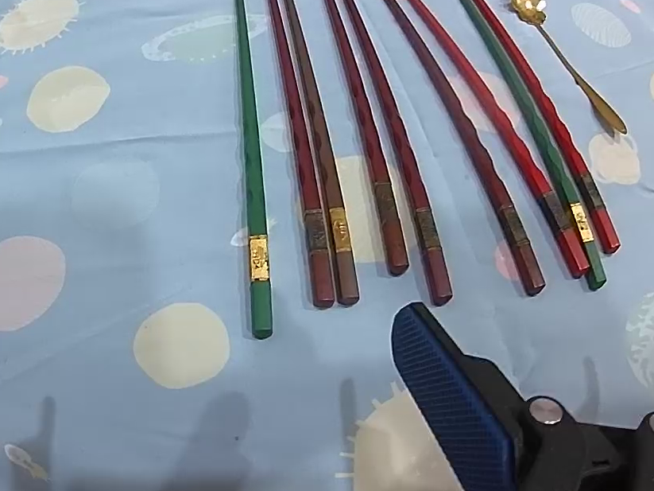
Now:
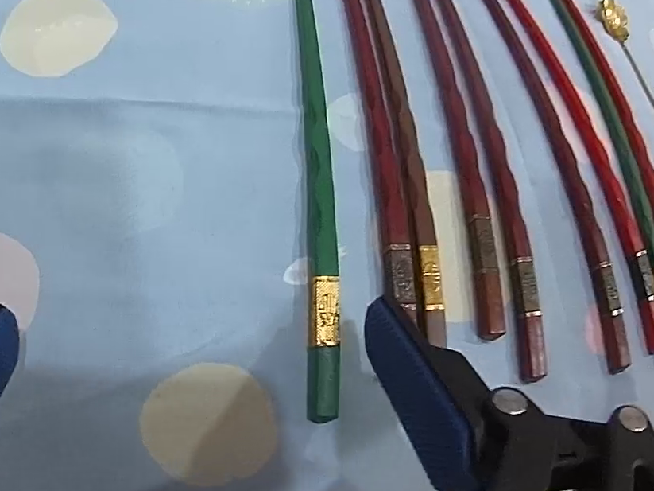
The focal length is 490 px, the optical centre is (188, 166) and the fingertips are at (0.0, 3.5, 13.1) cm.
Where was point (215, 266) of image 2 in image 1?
[182, 240]
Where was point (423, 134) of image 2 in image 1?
[335, 132]
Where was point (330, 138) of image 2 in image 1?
[261, 144]
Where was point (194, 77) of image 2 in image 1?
[164, 118]
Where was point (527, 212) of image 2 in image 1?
[428, 176]
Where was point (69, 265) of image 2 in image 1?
[84, 252]
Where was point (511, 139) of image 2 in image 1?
[413, 124]
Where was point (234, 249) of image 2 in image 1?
[194, 227]
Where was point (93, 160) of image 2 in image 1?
[96, 182]
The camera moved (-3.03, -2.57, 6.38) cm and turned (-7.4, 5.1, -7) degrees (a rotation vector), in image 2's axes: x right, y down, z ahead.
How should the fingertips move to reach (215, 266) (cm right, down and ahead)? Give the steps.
Match in image 1: (182, 240)
Lens distortion: small
With the camera's turn undone = (182, 240) rotated by (7.4, -5.1, 7) degrees = (133, 173)
Disparity in y = 173 − 266 = -93 px
Pixels from centre = 173 − 166 = 7 px
Depth = (focal length × move down − pixels from centre × move ahead) ÷ disparity = (490 × (-2.57) − 7 × 6.38) ÷ (-93) = (-1259.3 − 44.66) ÷ (-93) = -1303.96 ÷ (-93) = 14.0 cm
Right of the camera = (x − centre x) × depth ÷ focal length = (215 − 188) × 14.0 ÷ 490 = 0.8 cm
Down from the camera = (y − centre y) × depth ÷ focal length = (266 − 166) × 14.0 ÷ 490 = 2.9 cm
From the fingertips = (right, down, depth) − fingertips = (0.8, 2.9, 14.0) − (0.0, 3.5, 13.1) = (0.8, -0.6, 0.9) cm
Is that point where the fingertips would close? maybe
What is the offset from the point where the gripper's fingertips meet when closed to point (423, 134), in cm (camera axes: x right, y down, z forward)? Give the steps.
Match in image 1: (335, 132)
Lens distortion: too large to triangulate
Depth ≈ 15.7 cm
Right of the camera ≈ 8.2 cm
Down from the camera ≈ -1.1 cm
From the fingertips = (right, down, depth) − fingertips = (8.2, -1.1, 15.7) − (0.0, 3.5, 13.1) = (8.2, -4.6, 2.6) cm
Is that point where the fingertips would close? no
